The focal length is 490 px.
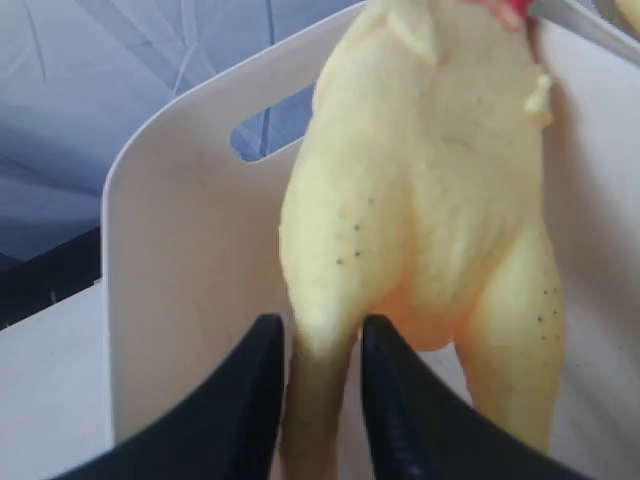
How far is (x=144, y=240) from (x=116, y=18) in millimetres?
286

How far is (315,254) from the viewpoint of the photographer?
11.2 cm

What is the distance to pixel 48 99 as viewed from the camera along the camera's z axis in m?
0.451

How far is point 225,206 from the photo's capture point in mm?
253

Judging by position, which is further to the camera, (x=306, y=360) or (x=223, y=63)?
(x=223, y=63)

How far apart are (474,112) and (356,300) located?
0.231ft

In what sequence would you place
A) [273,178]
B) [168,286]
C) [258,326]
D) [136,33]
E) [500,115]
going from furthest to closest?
[136,33]
[273,178]
[168,286]
[500,115]
[258,326]

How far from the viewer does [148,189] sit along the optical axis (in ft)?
0.695

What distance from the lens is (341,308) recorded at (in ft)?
0.353

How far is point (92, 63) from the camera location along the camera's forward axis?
1.404ft

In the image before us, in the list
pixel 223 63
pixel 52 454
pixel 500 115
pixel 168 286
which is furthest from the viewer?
pixel 223 63

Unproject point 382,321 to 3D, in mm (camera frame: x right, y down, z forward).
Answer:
(14, 23, 110)

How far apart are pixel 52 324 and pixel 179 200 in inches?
8.43

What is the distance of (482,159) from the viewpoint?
5.39 inches

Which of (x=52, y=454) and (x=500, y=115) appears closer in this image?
(x=500, y=115)

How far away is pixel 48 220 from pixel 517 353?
2.279 feet

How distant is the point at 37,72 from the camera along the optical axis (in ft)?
1.399

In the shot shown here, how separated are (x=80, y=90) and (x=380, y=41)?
0.390 m

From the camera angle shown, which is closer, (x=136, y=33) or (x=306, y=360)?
(x=306, y=360)

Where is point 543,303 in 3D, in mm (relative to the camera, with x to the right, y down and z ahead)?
(58, 22, 128)

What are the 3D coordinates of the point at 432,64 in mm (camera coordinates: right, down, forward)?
(32, -44, 141)

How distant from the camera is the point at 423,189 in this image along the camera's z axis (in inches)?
4.89
